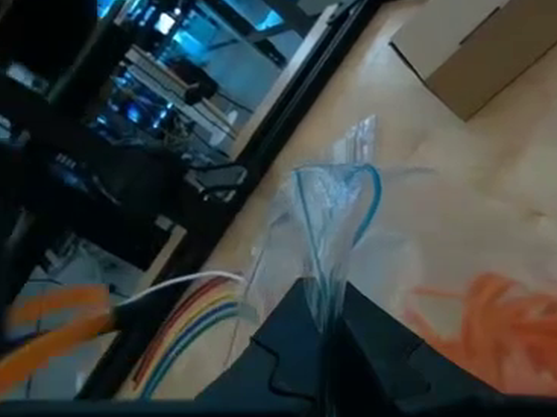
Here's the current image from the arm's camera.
**Question:** Work out how far the spot at pixel (x=140, y=225) is from the camera's viewpoint. [m] Digits only.
**Answer:** 0.96

**Question:** Work out how far the spot at pixel (x=225, y=316) is from the camera's viewpoint. [m] Digits only.
**Answer:** 0.51

**Question:** Work out how far the spot at pixel (x=536, y=73) is from the camera's viewpoint. [m] Digits only.
**Answer:** 0.36

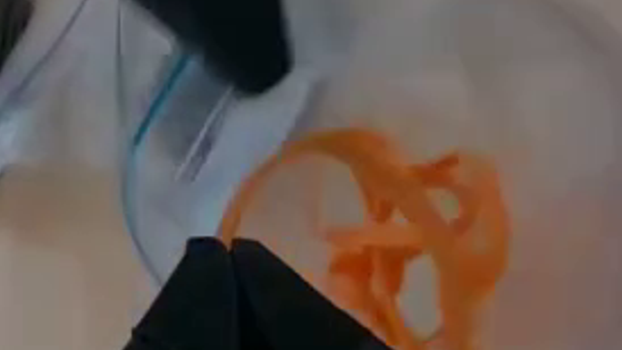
**Question:** Work out how far the spot at pixel (x=539, y=321) is from the camera's viewpoint. [m] Digits only.
**Answer:** 0.28

**Question:** Work out how far the spot at pixel (x=455, y=173) is from the camera's viewpoint. [m] Digits only.
**Answer:** 0.31

**Question:** Work out how far the spot at pixel (x=148, y=212) is from the camera's viewpoint. [m] Digits only.
**Answer:** 0.35

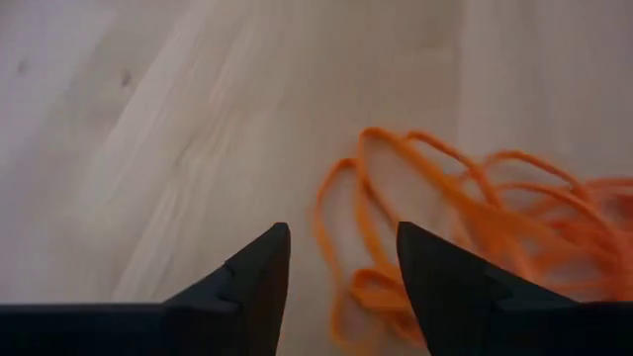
**Question:** Work out how far the spot at pixel (x=262, y=264) is from the camera's viewpoint. [m] Digits only.
**Answer:** 0.07

**Question:** Work out how far the spot at pixel (x=163, y=200) is from the camera's viewpoint. [m] Digits only.
**Answer:** 0.15

**Question:** Work out how far the spot at pixel (x=400, y=79) is from the camera's viewpoint. [m] Digits only.
**Answer:** 0.17

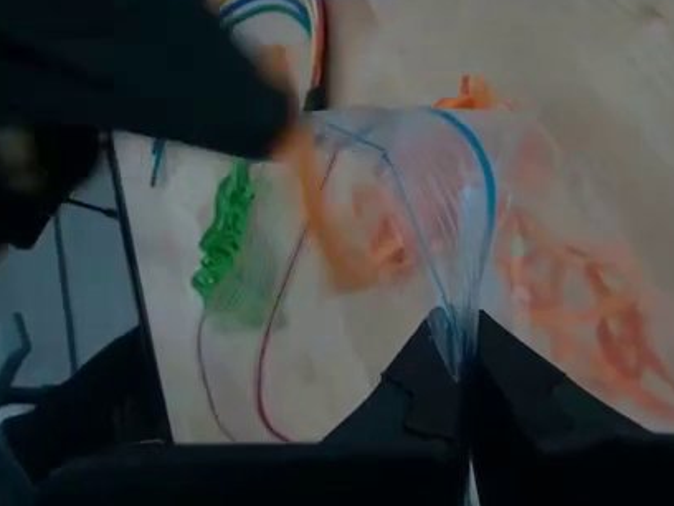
**Question:** Work out how far the spot at pixel (x=104, y=303) is from the camera's viewpoint. [m] Digits only.
**Answer:** 2.22

**Question:** Work out how far the spot at pixel (x=230, y=276) is from the camera's viewpoint. [m] Digits only.
**Answer:** 0.47

**Question:** Work out how far the spot at pixel (x=311, y=376) is from the camera's viewpoint. [m] Digits only.
**Answer:** 0.39

